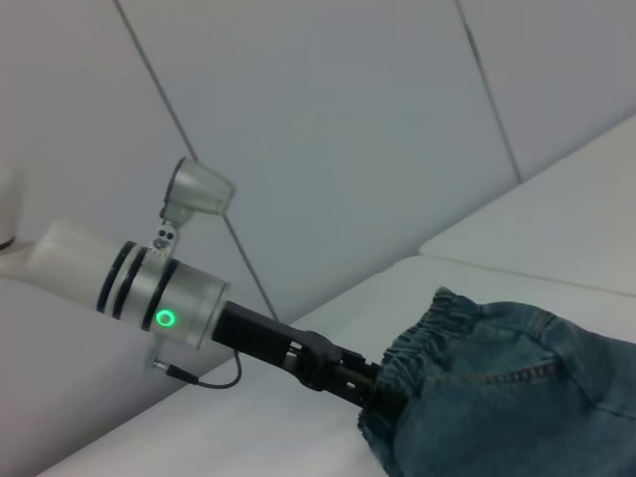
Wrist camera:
| far object point (69,346) vs point (526,8) | Point (526,8) |
| point (476,107) / point (420,248) distance | 20 cm |
| camera range to point (587,241) | 73 cm |
| point (420,248) to point (170,159) depth separation | 13 cm |
